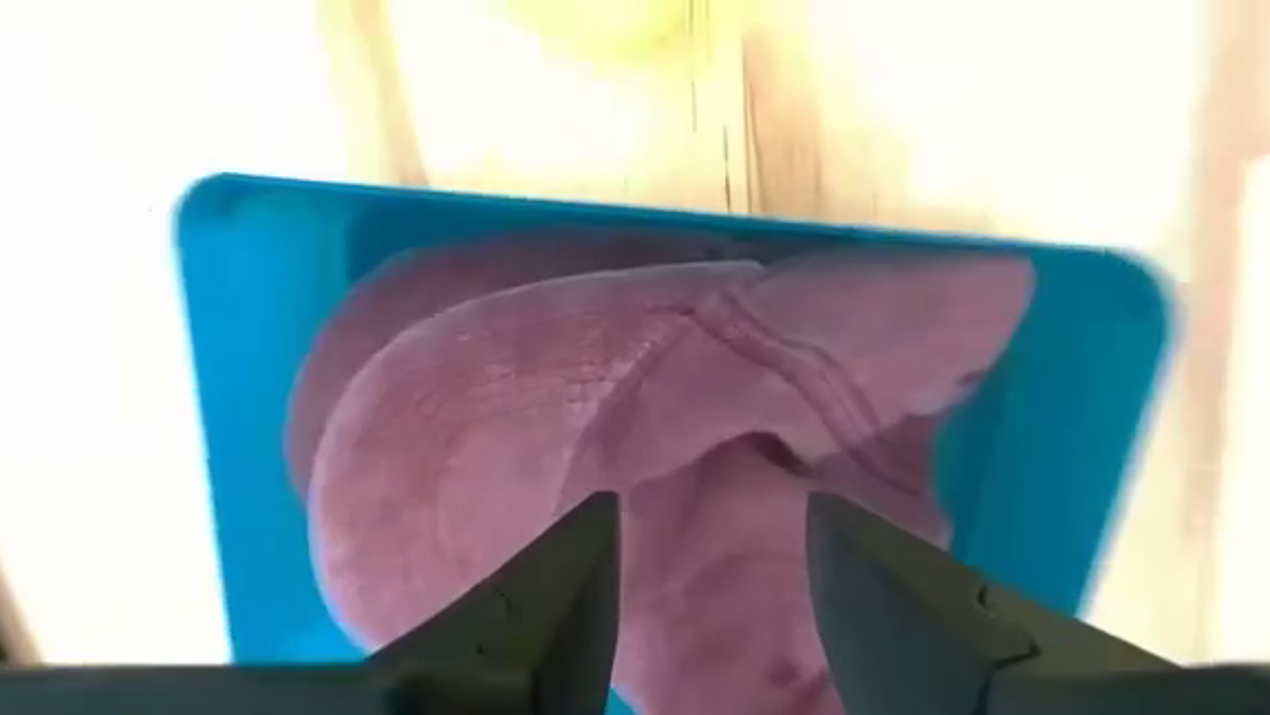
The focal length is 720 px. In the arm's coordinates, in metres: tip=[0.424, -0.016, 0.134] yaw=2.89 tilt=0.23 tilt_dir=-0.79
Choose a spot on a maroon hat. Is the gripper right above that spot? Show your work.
Maroon hat: at (669, 376)
Where the gripper would land: (753, 403)
Error right in the image ≈ -0.023 m
Error up in the image ≈ 0.008 m
Image right, in the arm's axes = (cos(yaw), sin(yaw)) = (cos(2.89), sin(2.89)) = (-0.969, 0.249)
Image up, in the arm's axes = (-sin(yaw), cos(yaw)) = (-0.249, -0.969)
Move = error right * image right + error up * image up = -0.023 * (-0.969, 0.249) + 0.008 * (-0.249, -0.969) = (0.020, -0.013) m
Target = tip + move = (0.424, -0.016) + (0.020, -0.013) = (0.444, -0.029) m
Length of the move = sqrt(0.020^2 + (-0.013)^2) = 0.024 m
Lined up (within 0.02 m)? 0.024 >= 0.02, so no
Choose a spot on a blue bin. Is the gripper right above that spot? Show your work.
Blue bin: at (252, 332)
Where the gripper would land: (753, 403)
Error right in the image ≈ -0.160 m
Error up in the image ≈ 0.016 m
Image right, in the arm's axes = (cos(yaw), sin(yaw)) = (cos(2.89), sin(2.89)) = (-0.969, 0.249)
Image up, in the arm's axes = (-sin(yaw), cos(yaw)) = (-0.249, -0.969)
Move = error right * image right + error up * image up = -0.160 * (-0.969, 0.249) + 0.016 * (-0.249, -0.969) = (0.151, -0.055) m
Target = tip + move = (0.424, -0.016) + (0.151, -0.055) = (0.575, -0.071) m
Length of the move = sqrt(0.151^2 + (-0.055)^2) = 0.161 m
Lined up (within 0.02 m)? 0.161 >= 0.02, so no
